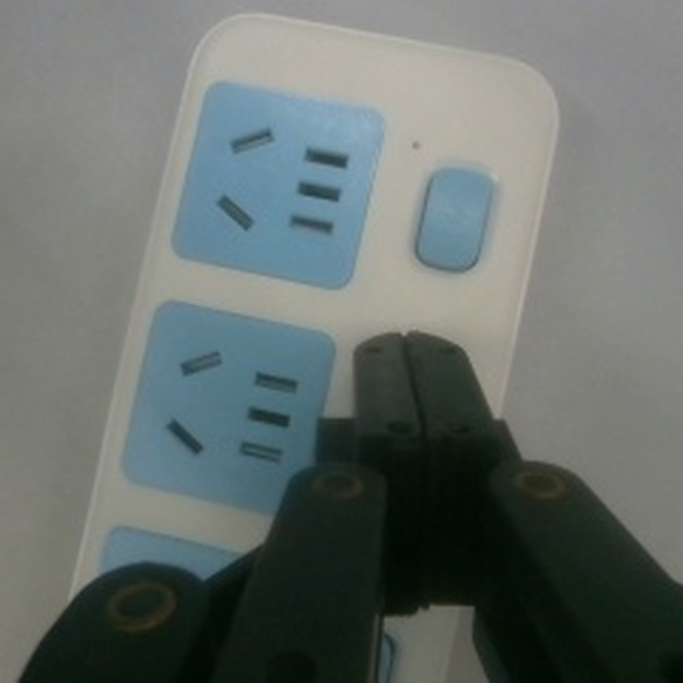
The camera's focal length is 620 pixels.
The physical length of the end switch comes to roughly 17 mm.
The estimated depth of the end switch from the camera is 105 mm.
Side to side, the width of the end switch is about 11 mm.
